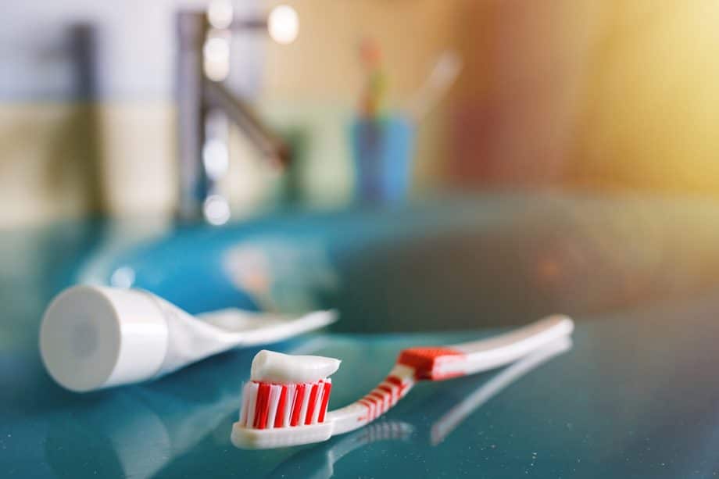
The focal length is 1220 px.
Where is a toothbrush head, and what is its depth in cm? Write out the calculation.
Pixel: (285, 402)
Opposite edges: (242, 447), (325, 358)
Span in the image = √((325 - 242)² + (447 - 358)²) = 122 px
Physical span ≈ 3.2 cm
Distance from the camera = focal length × physical span / span in the image = 1220 × 3.2 / 122 = 32.0 cm
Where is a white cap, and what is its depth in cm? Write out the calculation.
Pixel: (102, 337)
Opposite edges: (40, 342), (166, 331)
Span in the image = √((166 - 40)² + (342 - 331)²) = 126 px
Physical span ≈ 3.8 cm
Distance from the camera = focal length × physical span / span in the image = 1220 × 3.8 / 126 = 36.8 cm
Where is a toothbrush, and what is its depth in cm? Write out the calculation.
Pixel: (309, 385)
Opposite edges: (234, 425), (571, 329)
Span in the image = √((571 - 234)² + (425 - 329)²) = 350 px
Physical span ≈ 9.5 cm
Distance from the camera = focal length × physical span / span in the image = 1220 × 9.5 / 350 = 33.1 cm
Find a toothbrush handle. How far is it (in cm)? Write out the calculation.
Pixel: (484, 351)
Opposite edges: (399, 363), (573, 327)
Span in the image = √((573 - 399)² + (363 - 327)²) = 178 px
Physical span ≈ 5.9 cm
Distance from the camera = focal length × physical span / span in the image = 1220 × 5.9 / 178 = 40.4 cm
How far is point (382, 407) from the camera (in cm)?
36.3
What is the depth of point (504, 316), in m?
0.580
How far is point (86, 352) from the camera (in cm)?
37.0
